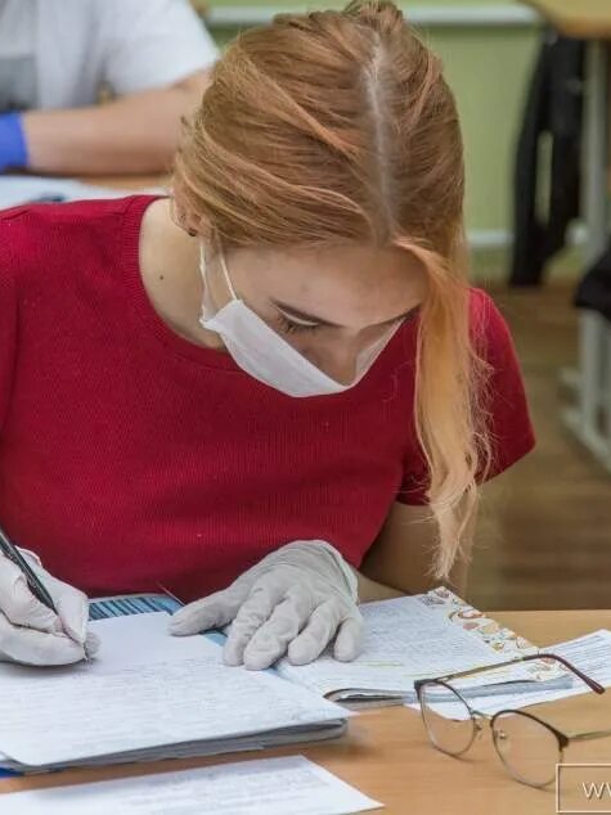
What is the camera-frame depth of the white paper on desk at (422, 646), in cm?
251.4
